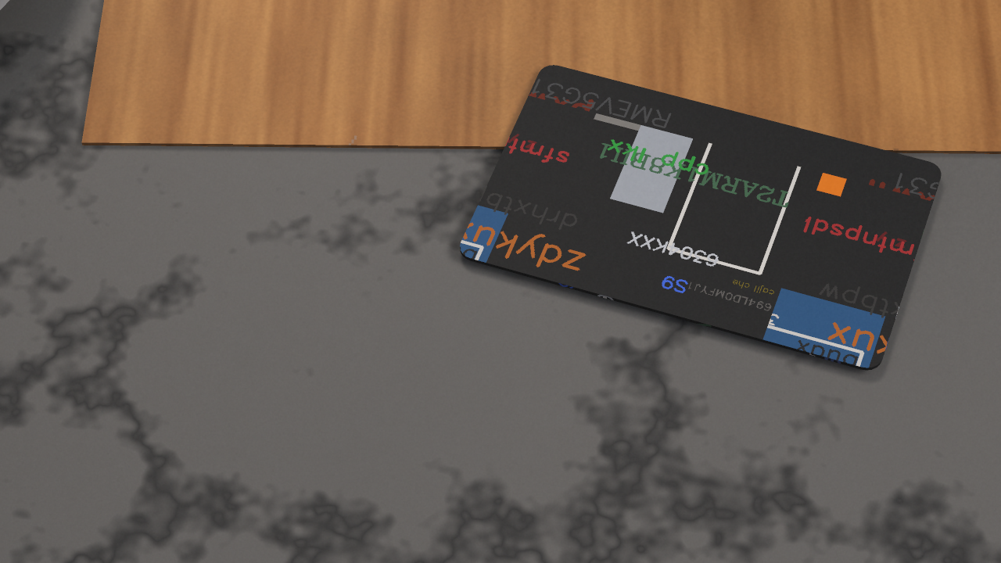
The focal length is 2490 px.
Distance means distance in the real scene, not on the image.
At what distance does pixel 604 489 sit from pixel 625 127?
87 millimetres

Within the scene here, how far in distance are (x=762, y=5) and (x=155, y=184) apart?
0.443 feet

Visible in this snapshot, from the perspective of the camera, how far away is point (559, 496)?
1.511 ft

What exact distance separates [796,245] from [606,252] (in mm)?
38

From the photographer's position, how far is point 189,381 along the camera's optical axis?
0.48 metres

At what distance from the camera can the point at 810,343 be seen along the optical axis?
1.571ft

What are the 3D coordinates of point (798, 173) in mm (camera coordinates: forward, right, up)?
(504, 60, 22)

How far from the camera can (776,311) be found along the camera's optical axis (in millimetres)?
483

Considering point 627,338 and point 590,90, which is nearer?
point 627,338

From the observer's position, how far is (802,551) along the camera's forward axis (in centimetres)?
45.3

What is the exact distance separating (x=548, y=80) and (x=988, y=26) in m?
0.10

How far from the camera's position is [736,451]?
466 mm

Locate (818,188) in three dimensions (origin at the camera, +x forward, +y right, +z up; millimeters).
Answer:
(502, 64, 19)

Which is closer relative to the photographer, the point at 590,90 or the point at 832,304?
the point at 832,304

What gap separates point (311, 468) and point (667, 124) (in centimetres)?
10.8

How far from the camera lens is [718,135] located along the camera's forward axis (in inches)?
20.10

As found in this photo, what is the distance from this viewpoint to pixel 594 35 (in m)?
0.53

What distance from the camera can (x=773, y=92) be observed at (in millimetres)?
518

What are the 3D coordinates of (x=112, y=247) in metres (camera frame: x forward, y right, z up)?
(0.497, -0.077, 0.007)

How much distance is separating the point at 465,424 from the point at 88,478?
0.07m
